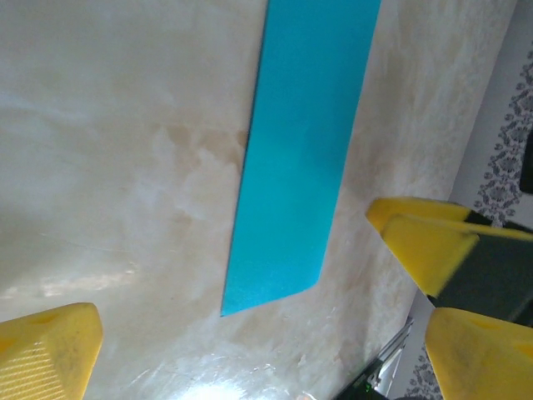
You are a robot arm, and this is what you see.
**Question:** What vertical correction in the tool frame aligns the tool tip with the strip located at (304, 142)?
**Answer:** Shift 19 mm up to line up.

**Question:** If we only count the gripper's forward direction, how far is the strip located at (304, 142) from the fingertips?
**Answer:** That'd be 122 mm.

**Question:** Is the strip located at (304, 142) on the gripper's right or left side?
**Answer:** Hmm, right.

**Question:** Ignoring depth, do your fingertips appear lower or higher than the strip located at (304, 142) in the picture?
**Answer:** In the picture, the fingertips appear lower than the strip located at (304, 142).

